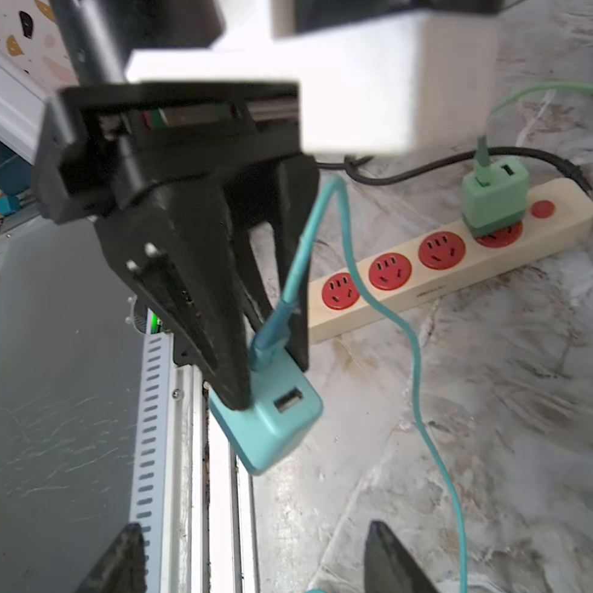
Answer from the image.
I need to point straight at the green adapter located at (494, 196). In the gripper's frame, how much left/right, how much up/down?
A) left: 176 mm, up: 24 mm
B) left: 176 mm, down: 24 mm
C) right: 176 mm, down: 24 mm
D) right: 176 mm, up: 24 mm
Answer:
D
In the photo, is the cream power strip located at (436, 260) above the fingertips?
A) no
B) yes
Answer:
B
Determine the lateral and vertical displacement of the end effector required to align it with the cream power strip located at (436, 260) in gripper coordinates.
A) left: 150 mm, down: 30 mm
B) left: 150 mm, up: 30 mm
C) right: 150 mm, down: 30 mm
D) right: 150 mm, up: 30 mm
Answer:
C
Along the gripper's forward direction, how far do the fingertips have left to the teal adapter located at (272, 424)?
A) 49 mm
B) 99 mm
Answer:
A
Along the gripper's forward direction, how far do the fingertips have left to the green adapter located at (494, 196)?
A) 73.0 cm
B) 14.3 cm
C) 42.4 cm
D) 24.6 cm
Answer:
D
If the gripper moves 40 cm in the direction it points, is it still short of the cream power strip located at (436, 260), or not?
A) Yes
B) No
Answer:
B
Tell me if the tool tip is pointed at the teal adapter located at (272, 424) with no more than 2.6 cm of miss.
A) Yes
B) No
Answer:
A
